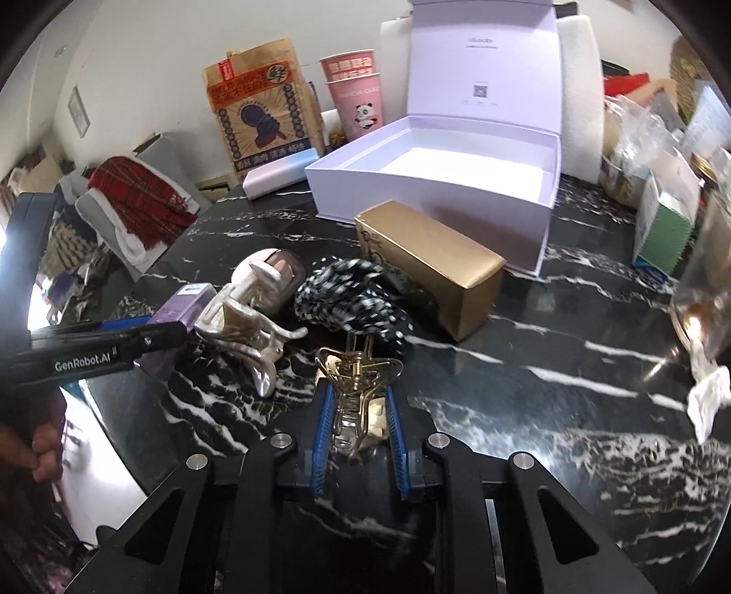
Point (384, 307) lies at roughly 15 centimetres from the camera.
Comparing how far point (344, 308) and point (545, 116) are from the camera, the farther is point (545, 116).
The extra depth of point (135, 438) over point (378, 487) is 4 centimetres.
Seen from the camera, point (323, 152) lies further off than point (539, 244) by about 29 centimetres.
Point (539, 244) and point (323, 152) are 42 centimetres apart.
